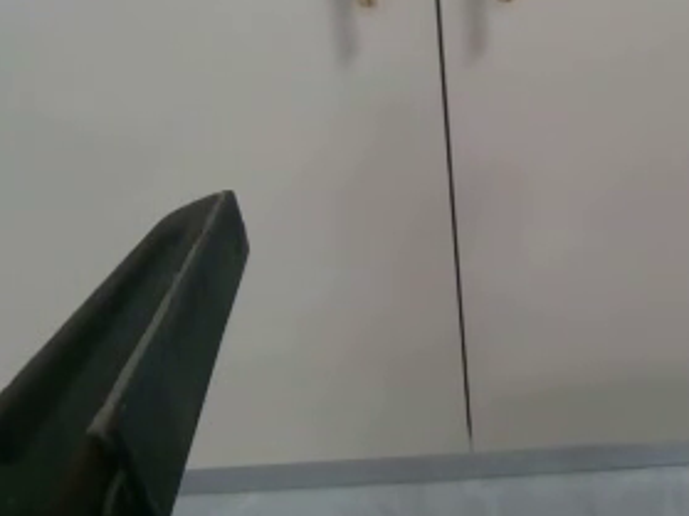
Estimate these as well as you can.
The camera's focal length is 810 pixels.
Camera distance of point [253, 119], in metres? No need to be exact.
0.53 metres
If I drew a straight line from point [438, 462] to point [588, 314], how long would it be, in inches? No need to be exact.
10 inches
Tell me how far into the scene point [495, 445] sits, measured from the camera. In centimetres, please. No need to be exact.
73 centimetres
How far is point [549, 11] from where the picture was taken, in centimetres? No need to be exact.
47 centimetres
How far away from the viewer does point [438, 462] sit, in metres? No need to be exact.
0.79 metres
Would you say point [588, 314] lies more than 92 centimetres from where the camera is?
no
